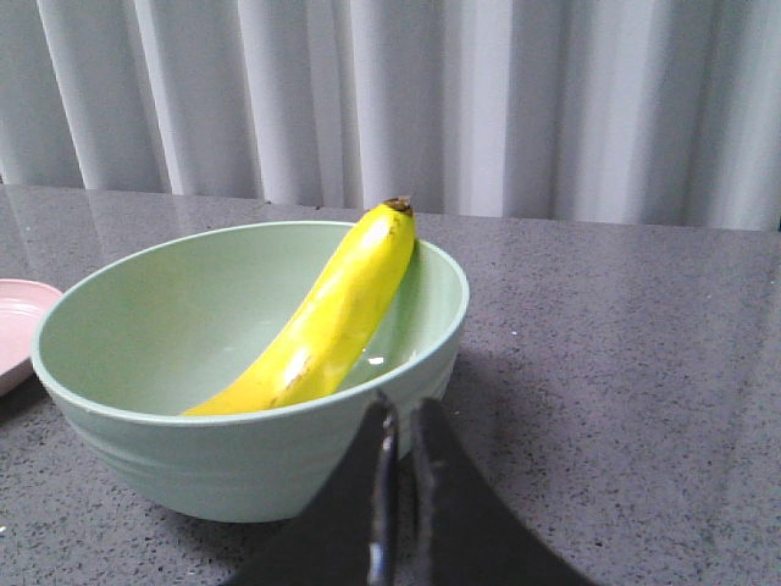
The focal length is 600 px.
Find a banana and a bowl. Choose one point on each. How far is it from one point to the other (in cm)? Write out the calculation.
Banana: at (325, 320), depth ≈ 31.3 cm
Bowl: at (148, 331), depth ≈ 33.4 cm
Gap across the image ≈ 10.1 cm
Depth gap = 33.4 - 31.3 = 2.1 cm
Distance = √(gap across the image² + depth gap²) = √(10.1² + 2.1²) = 10.3 cm
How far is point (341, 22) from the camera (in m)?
0.642
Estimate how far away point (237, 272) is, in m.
0.371
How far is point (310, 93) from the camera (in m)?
0.693
